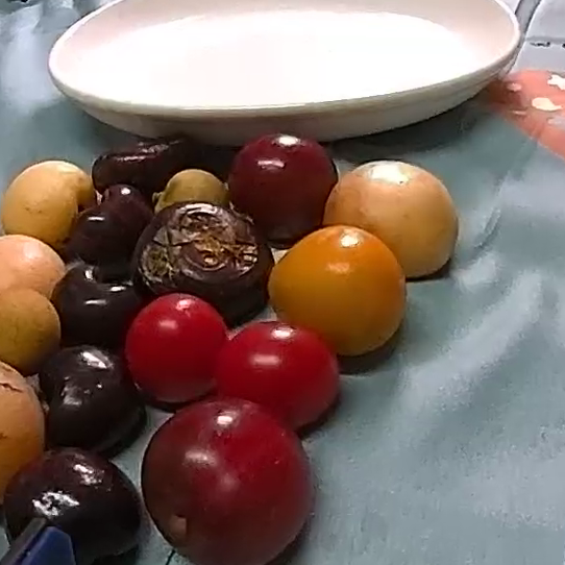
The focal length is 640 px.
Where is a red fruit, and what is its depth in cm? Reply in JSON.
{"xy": [223, 471], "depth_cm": 13.6}
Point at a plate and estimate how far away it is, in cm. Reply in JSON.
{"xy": [304, 47], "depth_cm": 34.7}
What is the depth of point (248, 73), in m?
0.326
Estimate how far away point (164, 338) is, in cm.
17.4
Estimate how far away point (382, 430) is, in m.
0.177
